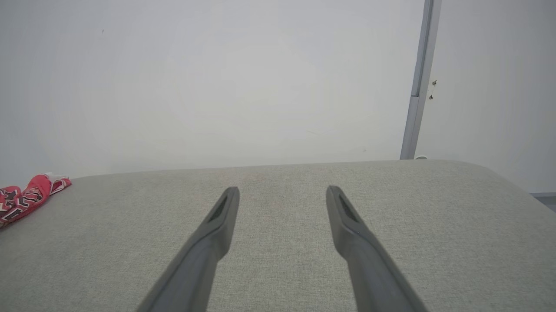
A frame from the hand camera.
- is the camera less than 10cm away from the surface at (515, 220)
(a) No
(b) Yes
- a
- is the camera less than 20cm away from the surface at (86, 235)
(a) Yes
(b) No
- b
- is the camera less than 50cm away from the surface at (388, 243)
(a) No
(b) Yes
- b
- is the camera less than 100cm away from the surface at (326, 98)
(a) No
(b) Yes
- b
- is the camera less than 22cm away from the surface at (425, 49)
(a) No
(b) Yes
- a
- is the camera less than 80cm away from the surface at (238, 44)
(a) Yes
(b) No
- a
